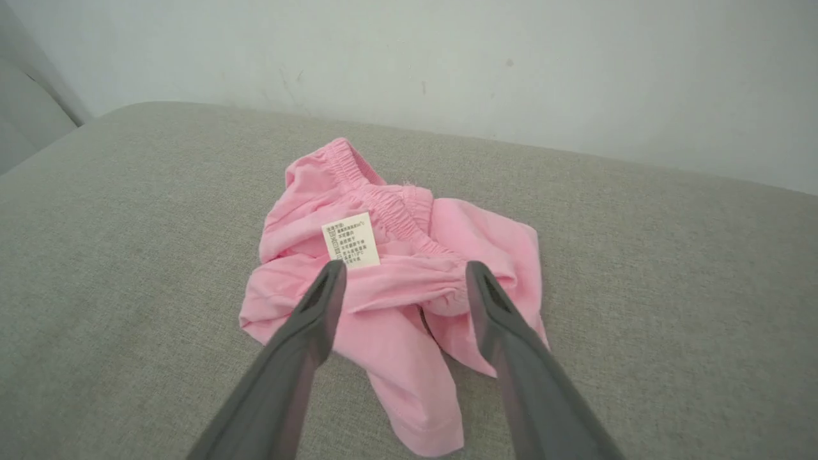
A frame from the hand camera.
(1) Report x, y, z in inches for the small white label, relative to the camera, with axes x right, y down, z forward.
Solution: (-1.1, 0.1, 6.1)
